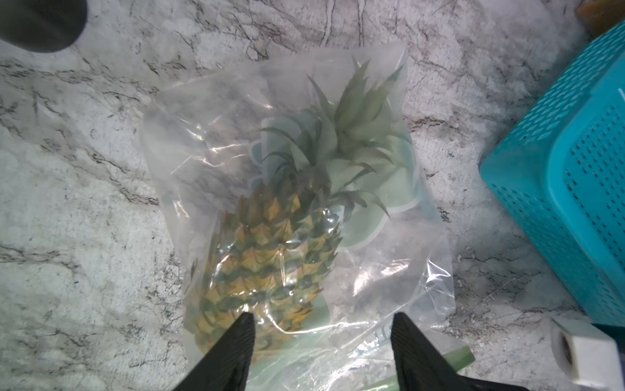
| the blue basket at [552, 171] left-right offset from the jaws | Right: 0.158 m |
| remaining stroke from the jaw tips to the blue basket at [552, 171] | 0.078 m |
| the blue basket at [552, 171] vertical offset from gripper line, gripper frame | Up: 0.037 m |
